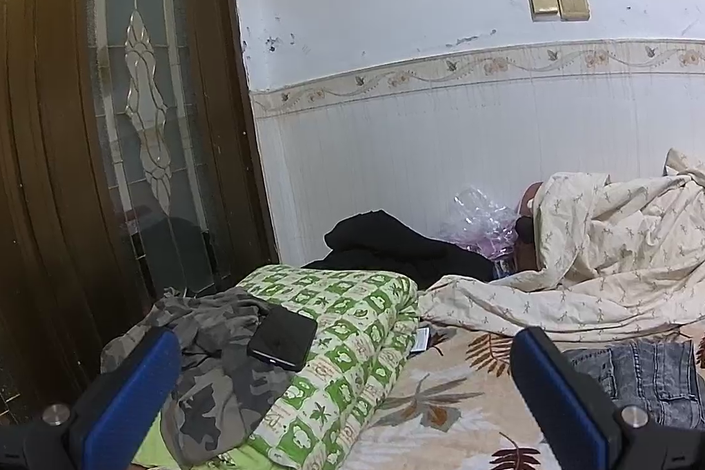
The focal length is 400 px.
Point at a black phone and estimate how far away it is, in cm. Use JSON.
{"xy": [284, 338], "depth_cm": 48.8}
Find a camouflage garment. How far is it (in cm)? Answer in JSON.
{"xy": [215, 370], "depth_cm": 43.1}
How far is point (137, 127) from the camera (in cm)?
95.0
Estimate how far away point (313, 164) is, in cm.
135.7
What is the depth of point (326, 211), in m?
1.379
